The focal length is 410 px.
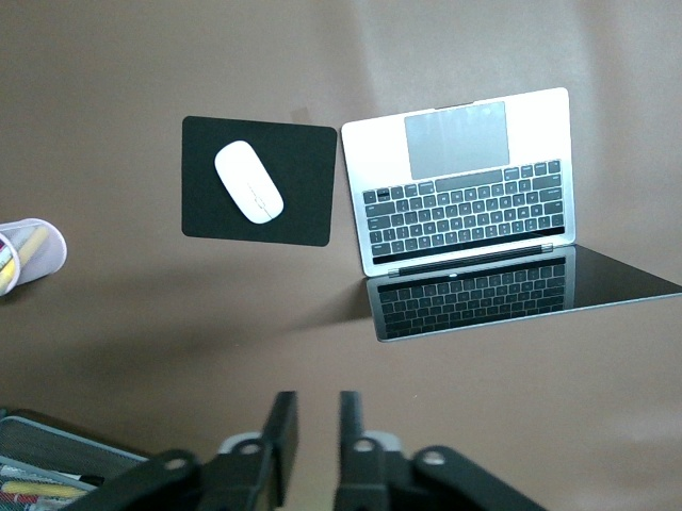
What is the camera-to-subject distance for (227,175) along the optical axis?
0.537 m

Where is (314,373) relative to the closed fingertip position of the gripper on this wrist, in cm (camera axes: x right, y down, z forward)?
(-3.4, 10.7, 45.2)

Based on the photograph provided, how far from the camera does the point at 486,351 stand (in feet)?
2.011

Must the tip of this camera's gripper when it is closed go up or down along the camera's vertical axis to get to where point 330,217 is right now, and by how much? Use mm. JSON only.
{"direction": "up", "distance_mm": 121}

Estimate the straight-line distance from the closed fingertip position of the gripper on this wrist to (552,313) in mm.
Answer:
303

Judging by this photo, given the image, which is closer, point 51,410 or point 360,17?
point 360,17

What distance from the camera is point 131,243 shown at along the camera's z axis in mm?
574

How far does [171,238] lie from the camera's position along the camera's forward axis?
573mm

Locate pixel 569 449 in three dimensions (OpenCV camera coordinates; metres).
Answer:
(0.356, 0.300, 0.646)

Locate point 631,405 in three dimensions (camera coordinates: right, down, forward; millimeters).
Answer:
(444, 225, 633)

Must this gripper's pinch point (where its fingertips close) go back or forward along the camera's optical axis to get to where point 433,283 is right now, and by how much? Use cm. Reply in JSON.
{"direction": "forward", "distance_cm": 35.6}

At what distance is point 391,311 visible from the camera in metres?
0.456

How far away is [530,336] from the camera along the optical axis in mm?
609

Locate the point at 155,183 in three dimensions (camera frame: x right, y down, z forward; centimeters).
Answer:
(-25.7, -10.4, 55.8)

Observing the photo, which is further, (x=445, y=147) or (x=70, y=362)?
(x=70, y=362)

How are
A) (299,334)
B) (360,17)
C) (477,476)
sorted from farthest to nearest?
(299,334), (360,17), (477,476)

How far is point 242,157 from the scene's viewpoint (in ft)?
1.761

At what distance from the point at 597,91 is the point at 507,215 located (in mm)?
198

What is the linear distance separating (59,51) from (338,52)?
14.08 inches

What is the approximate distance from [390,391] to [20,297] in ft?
1.819

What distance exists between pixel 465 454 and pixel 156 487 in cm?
64.6

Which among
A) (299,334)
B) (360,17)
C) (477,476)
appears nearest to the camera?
(477,476)

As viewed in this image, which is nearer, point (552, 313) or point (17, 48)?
point (552, 313)

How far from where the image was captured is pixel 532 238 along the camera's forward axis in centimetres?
57.7

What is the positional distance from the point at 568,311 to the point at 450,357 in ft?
0.830

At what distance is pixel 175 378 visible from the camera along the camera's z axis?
61.5 centimetres

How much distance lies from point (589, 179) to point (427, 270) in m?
0.255
